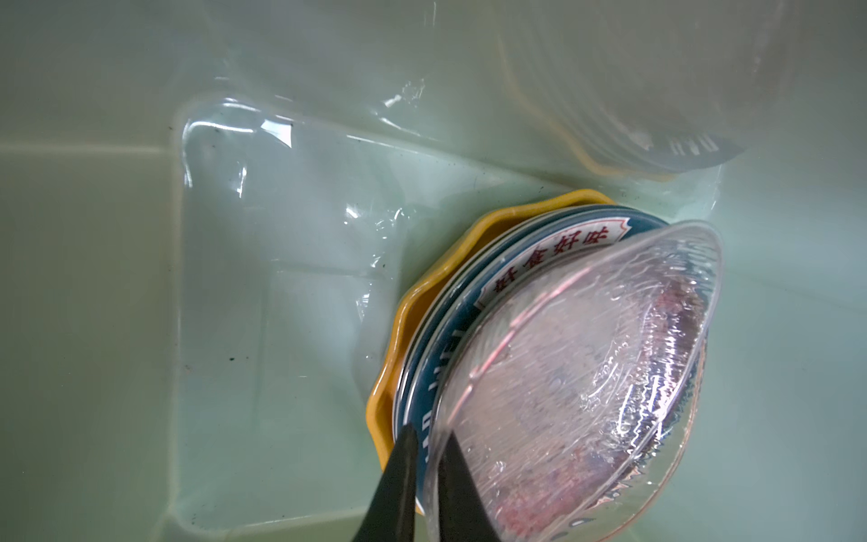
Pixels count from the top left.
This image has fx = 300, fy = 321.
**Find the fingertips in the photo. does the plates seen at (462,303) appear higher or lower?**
higher

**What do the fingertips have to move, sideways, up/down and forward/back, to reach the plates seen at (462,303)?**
right 15 millimeters, up 22 millimeters, forward 38 millimeters

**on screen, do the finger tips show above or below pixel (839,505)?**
above

